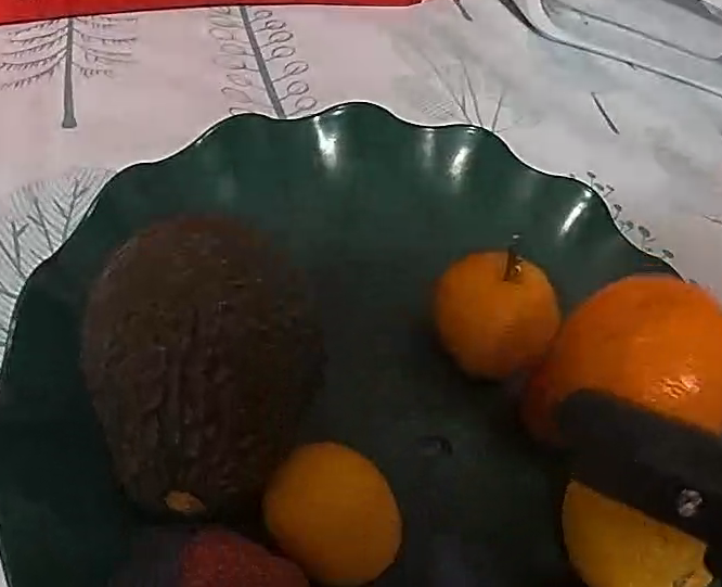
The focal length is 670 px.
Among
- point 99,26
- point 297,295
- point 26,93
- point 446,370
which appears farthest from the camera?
point 99,26

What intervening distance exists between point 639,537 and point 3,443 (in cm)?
16.1

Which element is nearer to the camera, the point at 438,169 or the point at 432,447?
the point at 432,447

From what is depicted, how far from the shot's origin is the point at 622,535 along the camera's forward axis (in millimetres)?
156

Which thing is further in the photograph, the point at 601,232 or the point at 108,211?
the point at 601,232

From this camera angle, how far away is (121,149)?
23.5 centimetres

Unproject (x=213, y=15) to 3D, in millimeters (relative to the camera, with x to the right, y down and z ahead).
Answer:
(-68, -136, 299)

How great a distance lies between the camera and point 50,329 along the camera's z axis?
0.531 ft

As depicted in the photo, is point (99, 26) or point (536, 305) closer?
point (536, 305)

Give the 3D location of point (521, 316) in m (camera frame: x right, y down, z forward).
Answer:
(0.048, 0.006, 0.195)

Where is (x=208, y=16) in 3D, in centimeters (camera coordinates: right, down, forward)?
(-7.0, -13.6, 29.8)

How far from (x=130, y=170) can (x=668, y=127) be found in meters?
0.310

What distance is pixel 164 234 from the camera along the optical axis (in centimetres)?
14.8

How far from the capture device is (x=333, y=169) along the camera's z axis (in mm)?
231

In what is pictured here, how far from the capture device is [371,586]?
16.4 cm

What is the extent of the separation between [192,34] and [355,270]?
0.498 ft

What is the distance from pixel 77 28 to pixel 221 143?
0.125m

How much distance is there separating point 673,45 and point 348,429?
357 mm

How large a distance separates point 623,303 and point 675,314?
0.012 metres

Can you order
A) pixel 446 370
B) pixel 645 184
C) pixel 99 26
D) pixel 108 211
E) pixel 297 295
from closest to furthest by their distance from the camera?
pixel 297 295 < pixel 108 211 < pixel 446 370 < pixel 99 26 < pixel 645 184

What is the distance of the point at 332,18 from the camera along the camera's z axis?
12.63 inches

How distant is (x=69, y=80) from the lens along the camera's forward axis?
0.820 feet

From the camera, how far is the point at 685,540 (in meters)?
0.147
